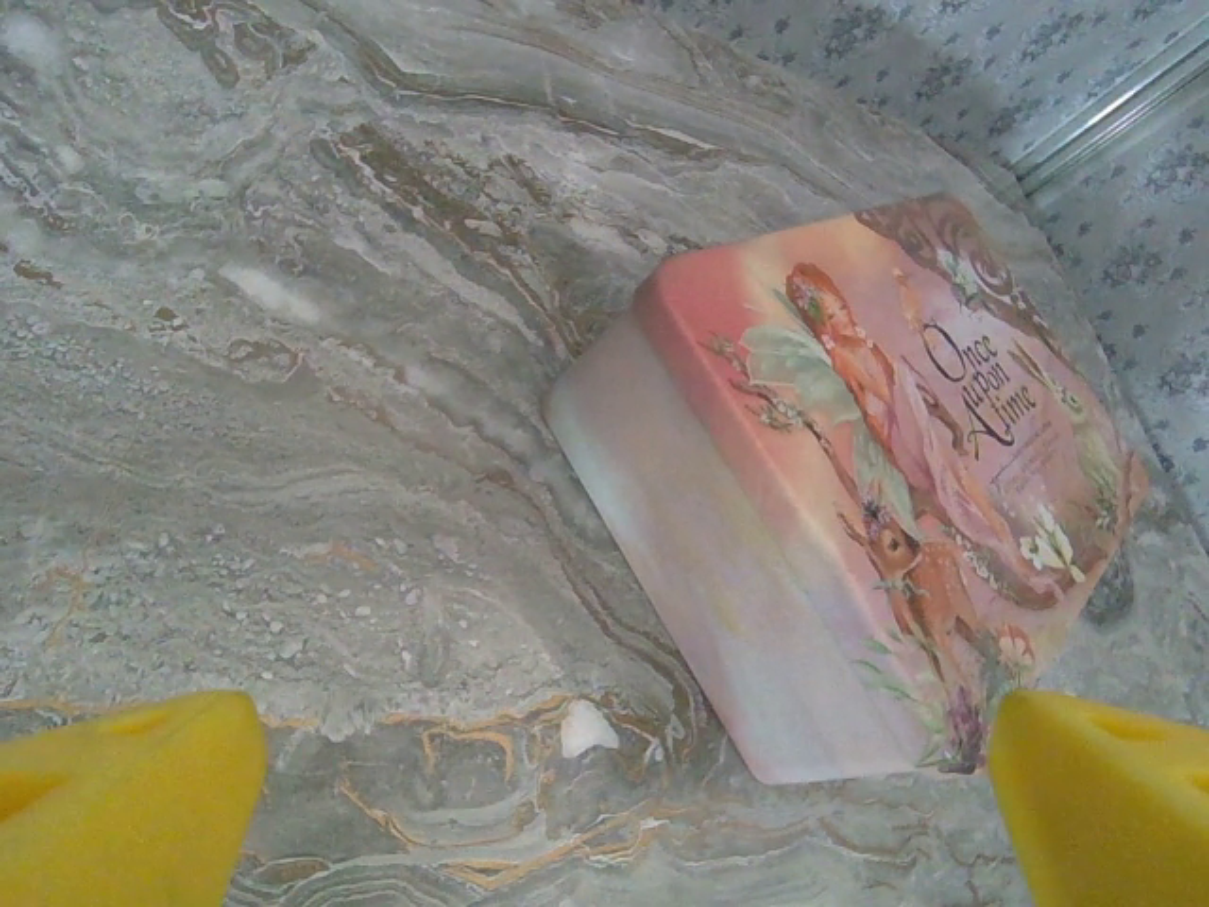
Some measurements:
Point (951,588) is nine centimetres above the tabletop.
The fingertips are fourteen centimetres off the tabletop.
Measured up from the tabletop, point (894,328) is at eight centimetres.
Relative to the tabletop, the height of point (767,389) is nine centimetres.
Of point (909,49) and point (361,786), point (909,49) is higher.
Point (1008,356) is eight centimetres above the tabletop.
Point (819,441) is nine centimetres above the tabletop.
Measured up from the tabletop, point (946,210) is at nine centimetres.
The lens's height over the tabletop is twenty-three centimetres.
